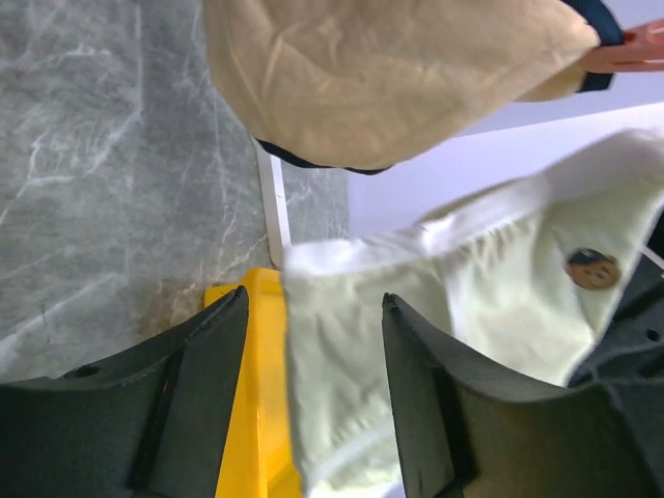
- how much do we shift the wrist sideways to center the fingers on the fabric near (349, 83)
(in meters)
- Right by 0.014 meters.
- Along the gripper's pointing direction, how far is the fingertip plane from the fabric near (349, 83)? (in meters)
- 0.133 meters.
- Tool tip moves 0.07 meters along its heading. Still short of the pink clip near (641, 52) afterwards? (Y/N)
- Y.
- Tell me which way, left or right, the TCP should go for the pink clip near (641, 52).
- Right.
